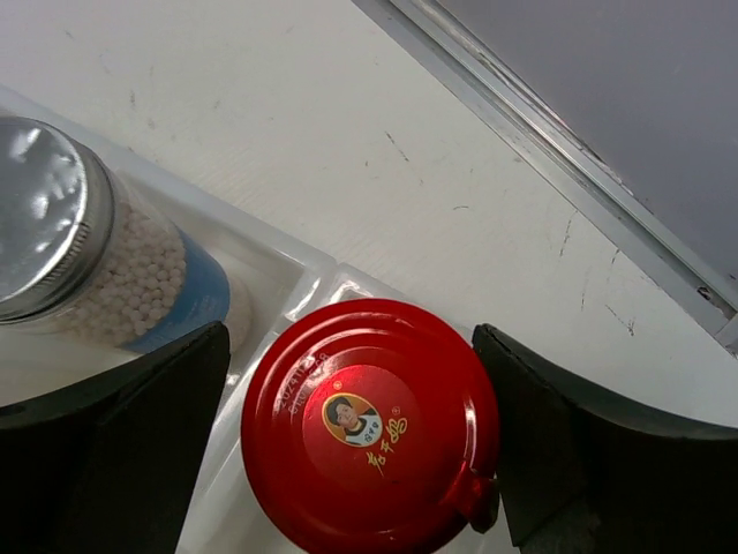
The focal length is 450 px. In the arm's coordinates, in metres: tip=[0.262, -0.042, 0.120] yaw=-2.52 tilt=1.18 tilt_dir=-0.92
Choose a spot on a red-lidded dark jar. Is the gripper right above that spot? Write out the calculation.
Red-lidded dark jar: pixel (370, 424)
Spot straight below the gripper: (350, 334)
Error right in the picture ≈ 0.010 m
Error up in the picture ≈ -0.028 m
Picture right, in the arm's axes = (cos(yaw), sin(yaw)) = (cos(-2.52), sin(-2.52)) = (-0.813, -0.582)
Picture up, in the arm's axes = (-sin(yaw), cos(yaw)) = (0.582, -0.813)
Move = error right * picture right + error up * picture up = 0.010 * (-0.813, -0.582) + (-0.028) * (0.582, -0.813) = (-0.024, 0.017) m
New position = tip + move = (0.262, -0.042) + (-0.024, 0.017) = (0.238, -0.025) m
Length of the move = sqrt((-0.024)^2 + 0.017^2) = 0.029 m
Lined up (within 0.02 m)? 0.029 >= 0.02, so no
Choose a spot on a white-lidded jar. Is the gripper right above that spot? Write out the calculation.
White-lidded jar: pixel (98, 270)
Spot straight below the gripper: (350, 334)
Error right in the picture ≈ -0.067 m
Error up in the picture ≈ 0.013 m
Picture right, in the arm's axes = (cos(yaw), sin(yaw)) = (cos(-2.52), sin(-2.52)) = (-0.813, -0.582)
Picture up, in the arm's axes = (-sin(yaw), cos(yaw)) = (0.582, -0.813)
Move = error right * picture right + error up * picture up = -0.067 * (-0.813, -0.582) + 0.013 * (0.582, -0.813) = (0.062, 0.028) m
New position = tip + move = (0.262, -0.042) + (0.062, 0.028) = (0.324, -0.014) m
Length of the move = sqrt(0.062^2 + 0.028^2) = 0.068 m
Lined up (within 0.02 m)? 0.068 >= 0.02, so no
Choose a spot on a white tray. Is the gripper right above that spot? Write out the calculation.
White tray: pixel (291, 277)
Spot straight below the gripper: (350, 334)
Error right in the picture ≈ -0.047 m
Error up in the picture ≈ 0.052 m
Picture right, in the arm's axes = (cos(yaw), sin(yaw)) = (cos(-2.52), sin(-2.52)) = (-0.813, -0.582)
Picture up, in the arm's axes = (-sin(yaw), cos(yaw)) = (0.582, -0.813)
Move = error right * picture right + error up * picture up = -0.047 * (-0.813, -0.582) + 0.052 * (0.582, -0.813) = (0.068, -0.015) m
New position = tip + move = (0.262, -0.042) + (0.068, -0.015) = (0.330, -0.057) m
Length of the move = sqrt(0.068^2 + (-0.015)^2) = 0.070 m
Lined up (within 0.02 m)? 0.070 >= 0.02, so no
